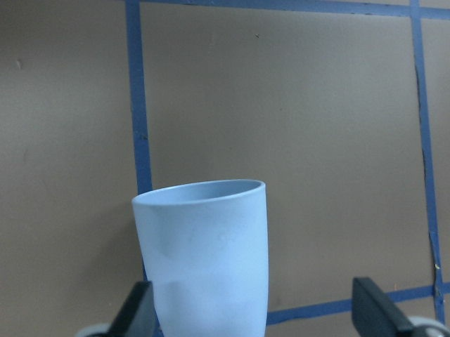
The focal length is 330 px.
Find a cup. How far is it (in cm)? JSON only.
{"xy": [202, 231], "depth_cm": 17.0}
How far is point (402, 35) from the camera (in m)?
0.299
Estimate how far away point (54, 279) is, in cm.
22.5
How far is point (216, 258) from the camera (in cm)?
17.3
